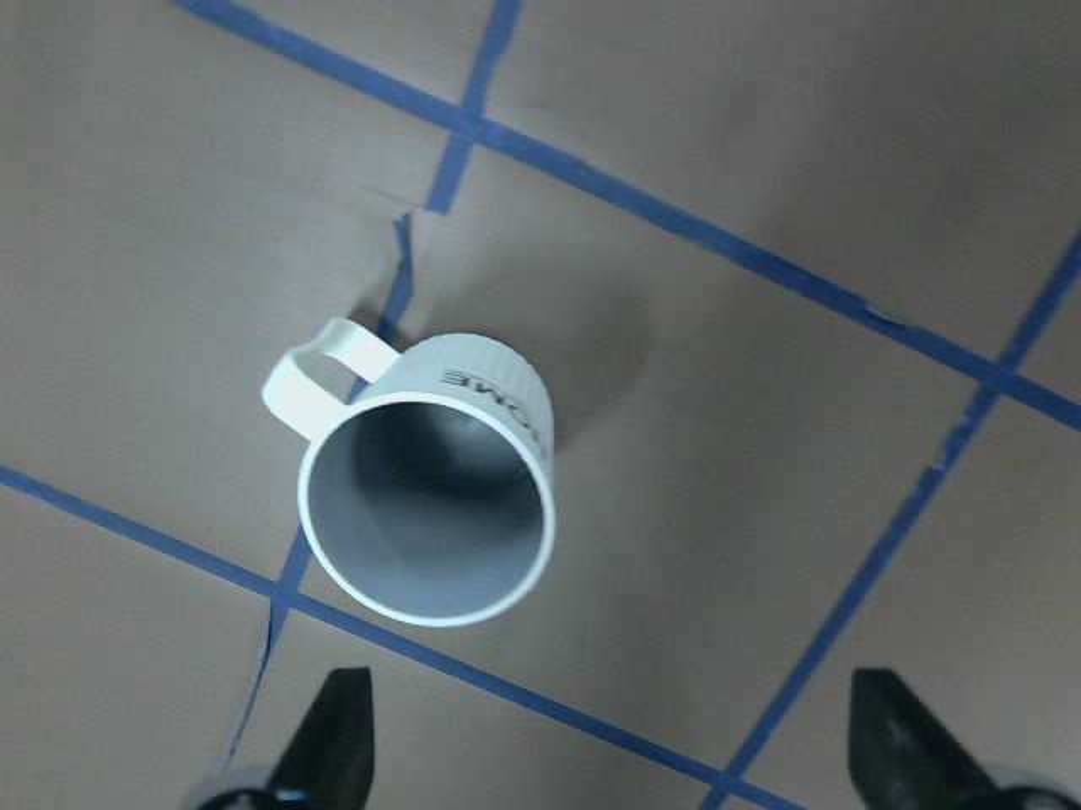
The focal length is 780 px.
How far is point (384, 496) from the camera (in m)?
0.319
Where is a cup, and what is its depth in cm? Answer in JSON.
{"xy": [426, 502], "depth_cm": 33.9}
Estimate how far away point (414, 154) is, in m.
0.314
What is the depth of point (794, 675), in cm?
38.3
